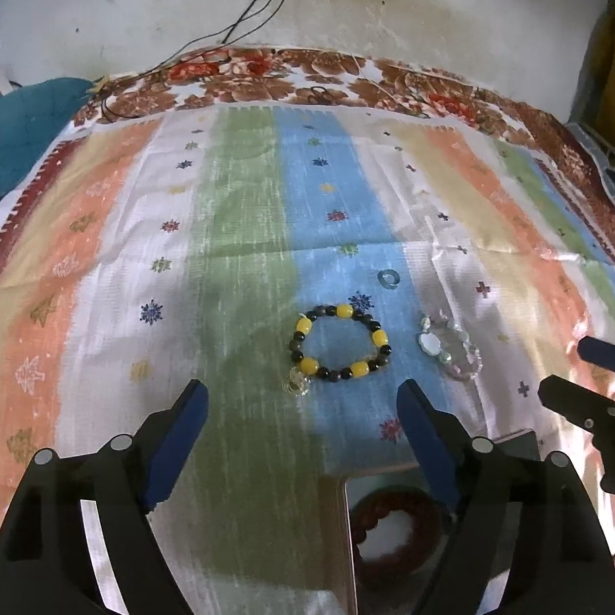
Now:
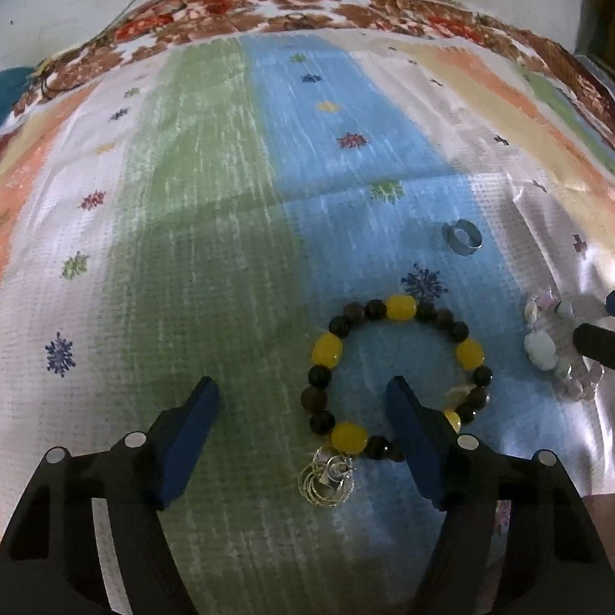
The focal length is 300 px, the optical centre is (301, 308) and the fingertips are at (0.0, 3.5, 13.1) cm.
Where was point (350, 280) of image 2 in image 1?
[320, 294]
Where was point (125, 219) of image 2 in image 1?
[196, 243]
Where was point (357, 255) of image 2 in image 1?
[325, 282]
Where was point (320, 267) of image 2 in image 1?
[306, 285]
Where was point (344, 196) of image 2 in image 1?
[324, 251]
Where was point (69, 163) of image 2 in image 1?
[148, 192]
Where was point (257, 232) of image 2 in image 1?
[275, 264]
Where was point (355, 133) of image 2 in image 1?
[339, 211]
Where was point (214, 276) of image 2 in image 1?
[250, 282]
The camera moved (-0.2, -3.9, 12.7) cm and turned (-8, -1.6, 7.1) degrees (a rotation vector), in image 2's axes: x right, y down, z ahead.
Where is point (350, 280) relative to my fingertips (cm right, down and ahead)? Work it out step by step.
Same point in image 1: (320, 294)
Lens distortion: small
Without the rotation = (320, 294) rotated by (8, 1.6, -7.1) degrees = (324, 249)
Disparity in y = 249 - 280 = -31 px
Pixels from centre = 249 - 308 = -59 px
Depth = (focal length * move down - pixels from centre * move ahead) / disparity = (300 * (-3.9) - (-59) * 12.7) / (-31) = (-1170 - (-749.3)) / (-31) = -420.7 / (-31) = 13.6 cm
Right of the camera = (x - centre x) * depth / focal length = (350 - 301) * 13.6 / 300 = 2.2 cm
Down from the camera = (y - centre y) * depth / focal length = (280 - 308) * 13.6 / 300 = -1.3 cm
Offset = (right, down, depth) - fingertips = (2.2, -1.3, 13.6) - (0.0, 3.5, 13.1) = (2.2, -4.8, 0.5) cm
Between the fingers? no
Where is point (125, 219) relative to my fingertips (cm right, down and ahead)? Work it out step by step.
Same point in image 1: (196, 243)
Lens distortion: too large to triangulate
Estimated depth: about 15.3 cm
Right of the camera: about -10.7 cm
Down from the camera: about -5.4 cm
Offset = (right, down, depth) - fingertips = (-10.7, -5.4, 15.3) - (0.0, 3.5, 13.1) = (-10.7, -8.9, 2.2) cm
Between the fingers? no
